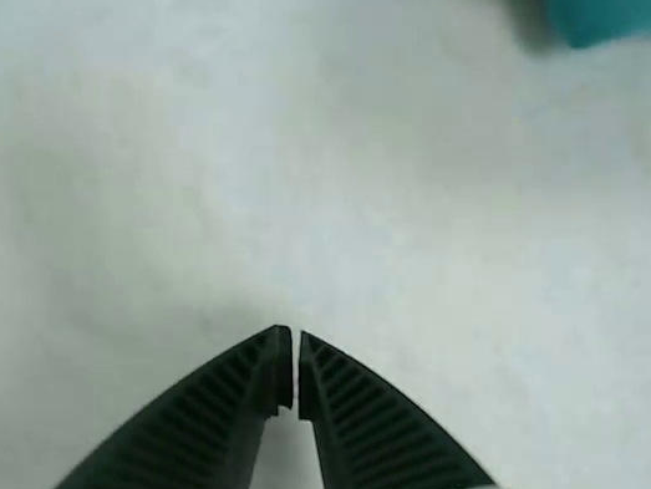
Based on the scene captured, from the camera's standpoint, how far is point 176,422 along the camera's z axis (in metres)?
0.10

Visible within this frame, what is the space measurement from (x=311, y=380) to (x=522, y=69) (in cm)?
9.4

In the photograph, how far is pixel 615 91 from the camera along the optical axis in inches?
5.49

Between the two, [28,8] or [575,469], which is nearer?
[575,469]

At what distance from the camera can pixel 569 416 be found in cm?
13.0

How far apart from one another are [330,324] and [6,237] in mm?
91

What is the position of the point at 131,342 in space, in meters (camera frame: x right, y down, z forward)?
(-0.050, 0.025, 0.144)

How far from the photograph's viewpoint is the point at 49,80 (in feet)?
0.52

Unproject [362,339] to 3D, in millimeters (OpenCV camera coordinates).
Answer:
(9, 23, 138)

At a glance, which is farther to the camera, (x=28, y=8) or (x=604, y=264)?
(x=28, y=8)

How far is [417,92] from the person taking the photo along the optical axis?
0.14 m

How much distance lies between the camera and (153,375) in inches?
5.60

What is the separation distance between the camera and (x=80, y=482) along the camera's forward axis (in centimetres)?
8.2

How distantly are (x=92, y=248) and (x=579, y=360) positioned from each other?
0.12 metres

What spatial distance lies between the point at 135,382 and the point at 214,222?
46 millimetres

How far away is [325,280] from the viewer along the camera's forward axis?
0.14 metres

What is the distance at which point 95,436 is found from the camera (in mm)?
142

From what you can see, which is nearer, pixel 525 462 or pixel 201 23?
pixel 525 462

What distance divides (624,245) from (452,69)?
60 mm

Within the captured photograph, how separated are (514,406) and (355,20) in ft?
0.34

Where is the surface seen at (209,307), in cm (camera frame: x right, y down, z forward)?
(-3.0, 1.6, 14.3)
